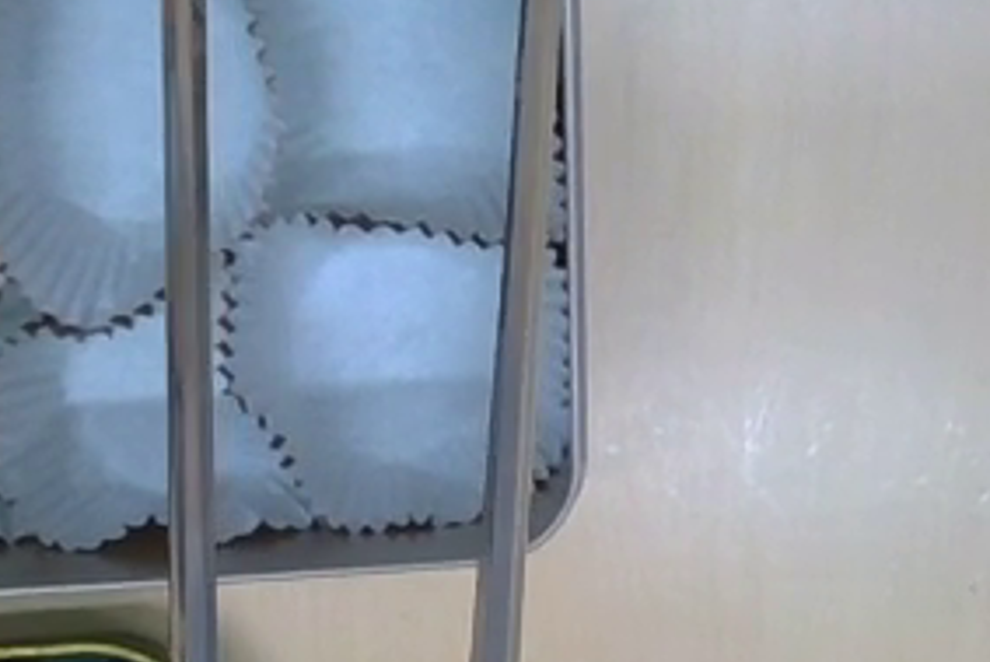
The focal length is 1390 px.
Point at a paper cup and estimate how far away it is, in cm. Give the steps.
Location: (362, 323)
Opposite edges: (345, 527), (370, 234)
Apparent span = sqrt((370 - 345)**2 + (527 - 234)**2) = 294 px
Actual span ~ 6.4 cm
Depth = focal length * actual span / apparent span = 1390 * 6.4 / 294 = 30.3 cm
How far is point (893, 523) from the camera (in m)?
0.33
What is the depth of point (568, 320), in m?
0.30
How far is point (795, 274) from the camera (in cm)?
30.9
